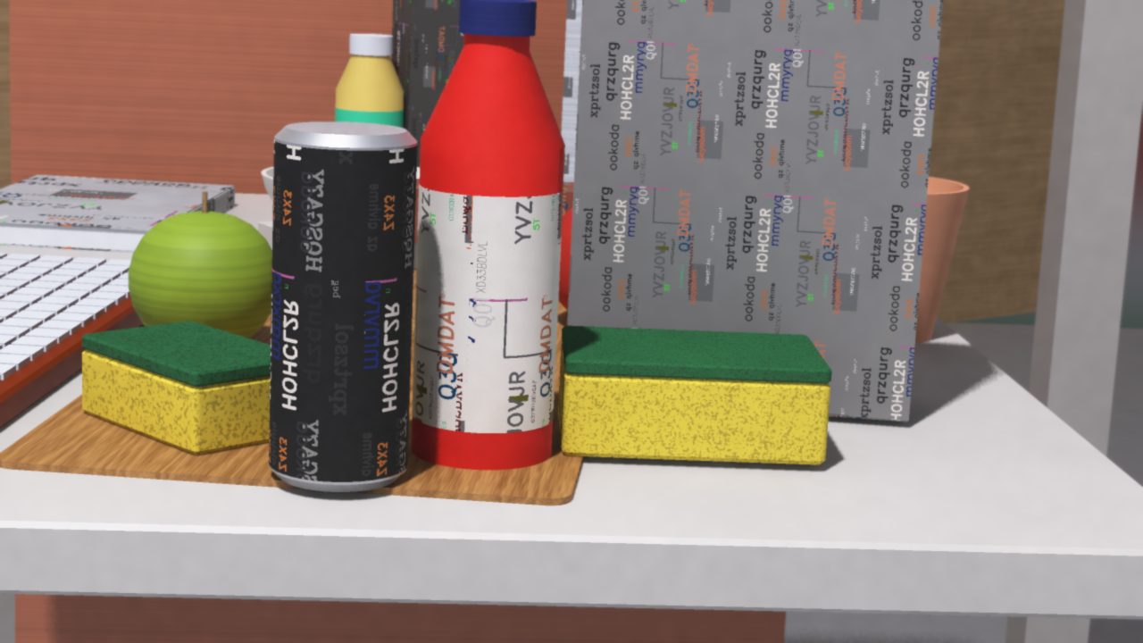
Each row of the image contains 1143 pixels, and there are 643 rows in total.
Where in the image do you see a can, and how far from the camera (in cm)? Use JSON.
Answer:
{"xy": [341, 304], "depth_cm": 73.7}

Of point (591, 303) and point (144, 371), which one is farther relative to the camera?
point (591, 303)

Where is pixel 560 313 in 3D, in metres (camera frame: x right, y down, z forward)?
(-0.006, -0.005, 1.113)

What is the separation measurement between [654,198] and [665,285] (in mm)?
39

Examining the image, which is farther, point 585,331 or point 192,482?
point 585,331

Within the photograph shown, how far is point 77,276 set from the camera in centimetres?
108.1

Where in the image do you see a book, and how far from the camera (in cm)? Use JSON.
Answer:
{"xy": [97, 210], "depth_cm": 131.6}

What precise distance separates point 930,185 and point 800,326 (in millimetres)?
258

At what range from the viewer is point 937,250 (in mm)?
1073

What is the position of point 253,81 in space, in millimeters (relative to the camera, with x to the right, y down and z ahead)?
(-248, -187, 1573)

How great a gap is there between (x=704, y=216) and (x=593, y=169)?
2.11 inches

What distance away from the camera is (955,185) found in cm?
110.8

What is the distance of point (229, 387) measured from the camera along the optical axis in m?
0.799

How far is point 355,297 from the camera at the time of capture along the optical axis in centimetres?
73.7

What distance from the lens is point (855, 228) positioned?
0.888 m

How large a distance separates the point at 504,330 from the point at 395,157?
3.50 inches

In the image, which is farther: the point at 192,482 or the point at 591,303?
the point at 591,303

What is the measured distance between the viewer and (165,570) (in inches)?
28.24

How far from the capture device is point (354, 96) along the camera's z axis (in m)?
1.400
